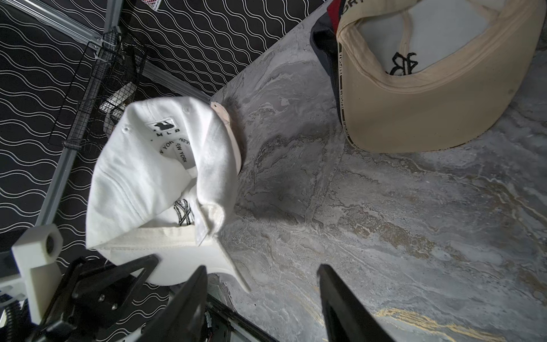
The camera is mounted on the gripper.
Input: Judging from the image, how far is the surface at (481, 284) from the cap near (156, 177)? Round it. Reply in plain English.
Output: Estimated: 37 cm.
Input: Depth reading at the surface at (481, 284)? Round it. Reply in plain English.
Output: Estimated at 20 cm.
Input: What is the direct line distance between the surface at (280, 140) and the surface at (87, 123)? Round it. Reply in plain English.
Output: Somewhere around 64 cm.
